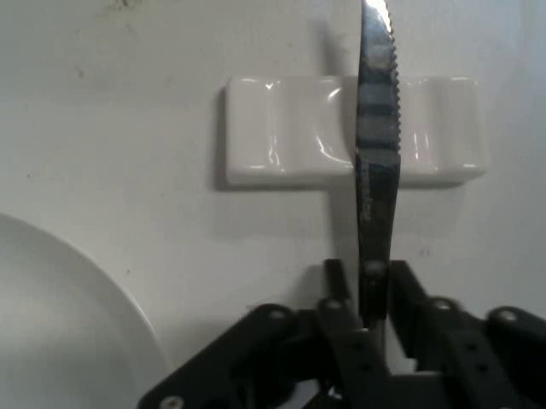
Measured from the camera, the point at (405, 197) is 21.1 cm away.
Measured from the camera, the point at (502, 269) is 21.2 cm away.
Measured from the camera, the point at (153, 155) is 20.2 cm away.
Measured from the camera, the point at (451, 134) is 19.9 cm away.
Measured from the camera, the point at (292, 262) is 20.4 cm away.
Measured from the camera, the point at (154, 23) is 20.6 cm away.
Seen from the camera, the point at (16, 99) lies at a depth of 19.9 cm.
